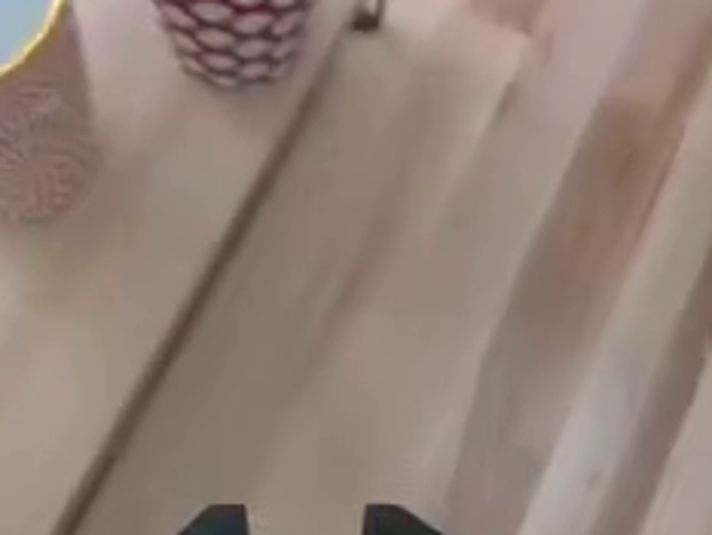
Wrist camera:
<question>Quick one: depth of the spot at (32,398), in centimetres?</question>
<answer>38.1</answer>
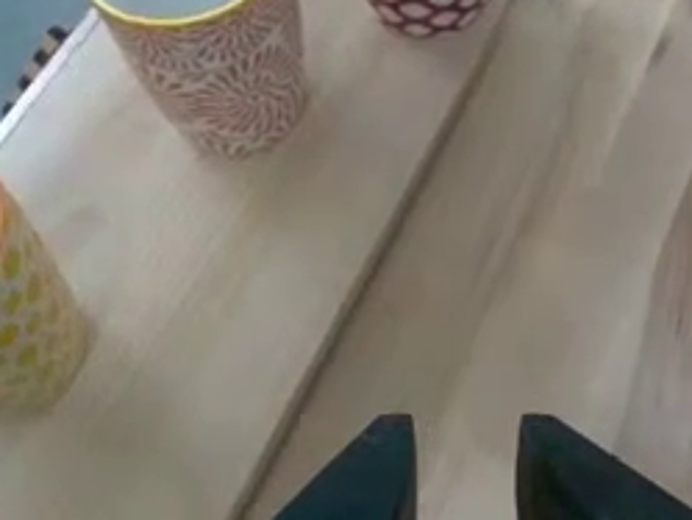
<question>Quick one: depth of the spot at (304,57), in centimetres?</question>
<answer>42.3</answer>
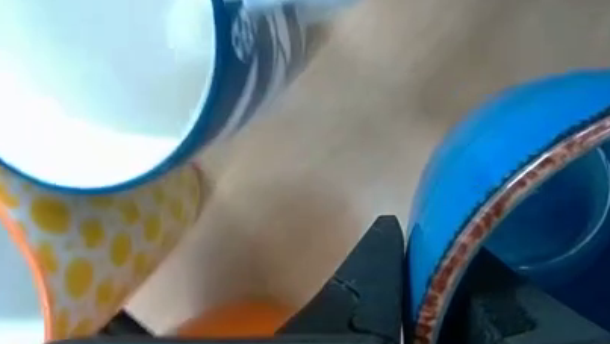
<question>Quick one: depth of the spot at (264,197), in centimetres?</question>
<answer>23.8</answer>
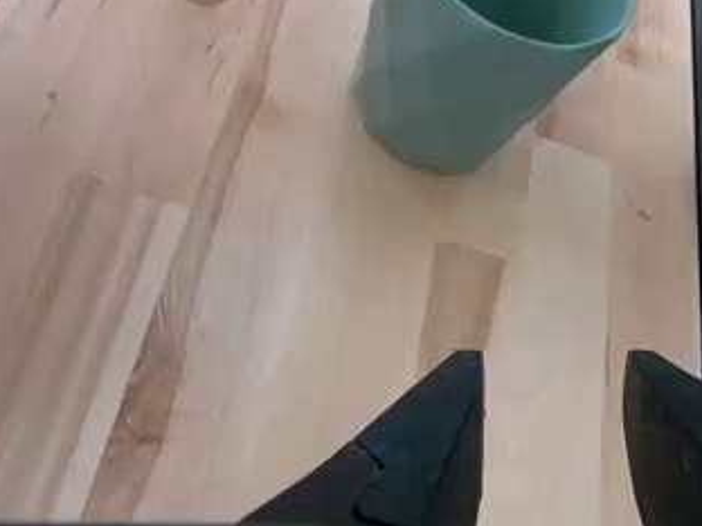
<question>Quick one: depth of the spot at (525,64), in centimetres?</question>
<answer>23.4</answer>
